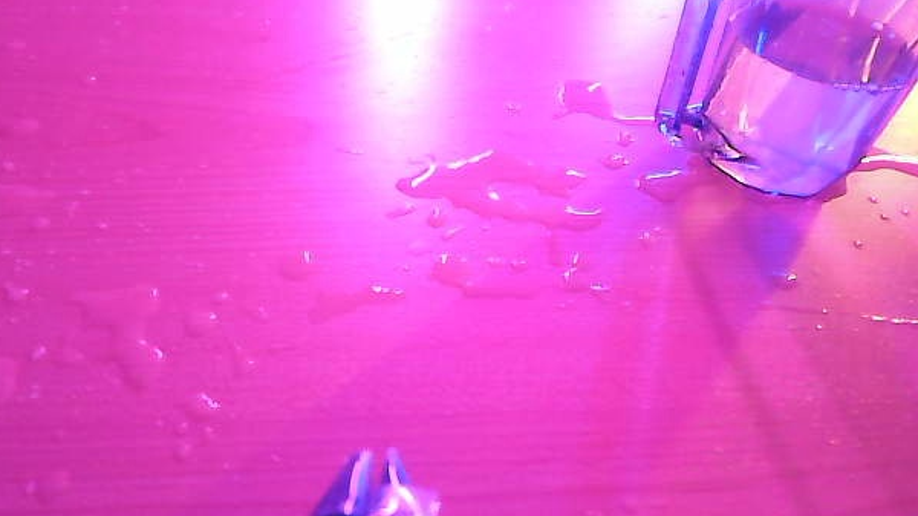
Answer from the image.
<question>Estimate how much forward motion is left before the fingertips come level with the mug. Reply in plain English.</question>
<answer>About 19.2cm, forward only.</answer>
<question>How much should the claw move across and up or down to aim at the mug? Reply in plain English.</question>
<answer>13.9cm to the right and 0.3cm up to line up with the mug.</answer>
